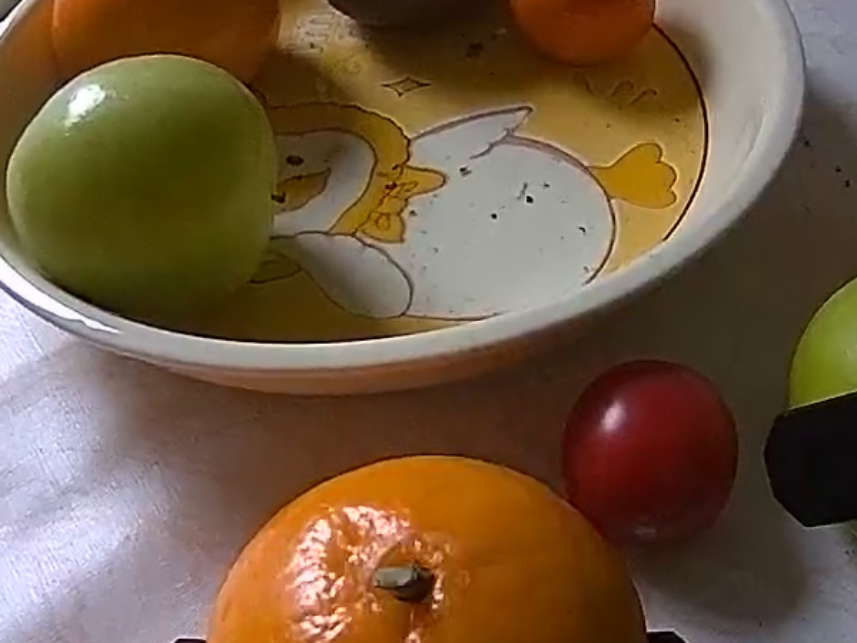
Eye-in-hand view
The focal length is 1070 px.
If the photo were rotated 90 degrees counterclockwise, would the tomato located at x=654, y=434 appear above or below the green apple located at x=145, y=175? above
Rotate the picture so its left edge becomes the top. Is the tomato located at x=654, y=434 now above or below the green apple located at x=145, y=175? below
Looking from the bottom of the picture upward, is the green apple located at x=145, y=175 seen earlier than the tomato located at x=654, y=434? no
